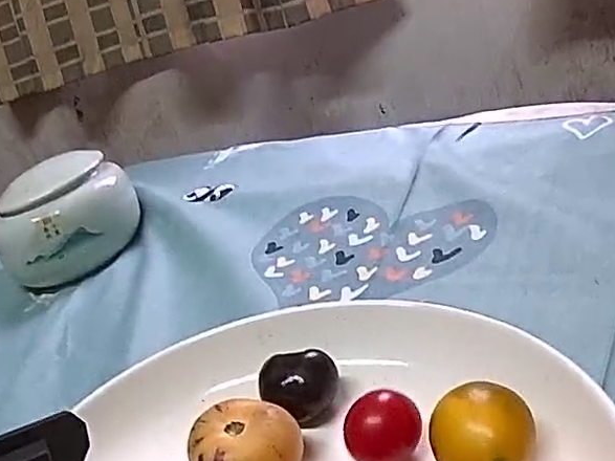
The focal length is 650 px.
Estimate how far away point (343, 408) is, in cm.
28.8
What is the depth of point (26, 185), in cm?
49.9
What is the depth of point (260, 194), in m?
0.524
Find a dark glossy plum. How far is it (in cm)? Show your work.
Pixel: (303, 378)
Opposite edges: (268, 358), (333, 403)
Size in pixels = sqrt((333 - 268)^2 + (403 - 358)^2) = 79 px
Physical size ≈ 3.5 cm
Distance from the camera = focal length * physical size / size in pixels = 650 * 3.5 / 79 = 28.8 cm
